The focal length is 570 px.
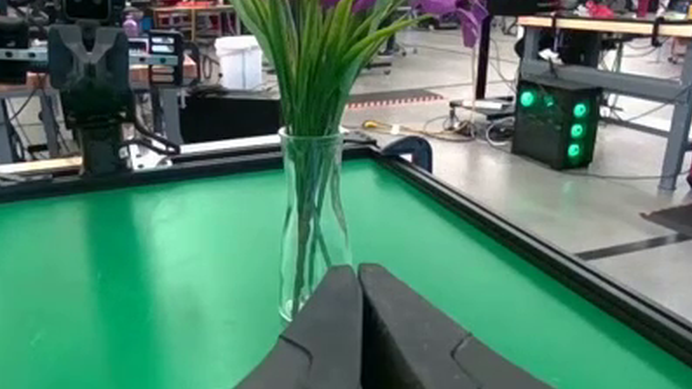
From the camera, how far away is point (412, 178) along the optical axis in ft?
2.382

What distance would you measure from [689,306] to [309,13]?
233.3cm

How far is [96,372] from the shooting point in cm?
35.5

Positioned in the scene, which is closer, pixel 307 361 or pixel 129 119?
pixel 307 361

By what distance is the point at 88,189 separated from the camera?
697mm

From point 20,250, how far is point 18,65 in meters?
0.182

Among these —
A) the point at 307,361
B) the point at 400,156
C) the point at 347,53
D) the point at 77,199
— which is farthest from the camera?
the point at 400,156

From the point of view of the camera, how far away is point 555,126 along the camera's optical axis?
11.899 feet

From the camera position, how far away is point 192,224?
59.3 centimetres

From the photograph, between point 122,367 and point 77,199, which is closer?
point 122,367

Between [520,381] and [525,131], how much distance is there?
13.054 feet

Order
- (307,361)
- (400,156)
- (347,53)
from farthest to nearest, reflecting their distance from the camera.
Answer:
(400,156) → (347,53) → (307,361)

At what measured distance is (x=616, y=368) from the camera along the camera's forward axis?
0.373m

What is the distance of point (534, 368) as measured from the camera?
0.374 m

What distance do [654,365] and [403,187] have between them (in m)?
0.372

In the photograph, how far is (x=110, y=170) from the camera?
27.78 inches

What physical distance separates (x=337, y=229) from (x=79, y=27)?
0.342m

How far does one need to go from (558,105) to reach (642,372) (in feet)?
11.326

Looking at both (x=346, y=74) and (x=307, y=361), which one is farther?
(x=346, y=74)

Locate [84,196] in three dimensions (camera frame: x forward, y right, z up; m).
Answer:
(0.676, -0.327, -0.002)

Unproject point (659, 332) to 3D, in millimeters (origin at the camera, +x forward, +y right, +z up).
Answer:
(406, 215, -95)

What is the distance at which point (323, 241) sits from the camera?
37.0 cm

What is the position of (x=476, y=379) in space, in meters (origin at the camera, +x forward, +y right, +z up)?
(0.065, 0.015, -0.021)
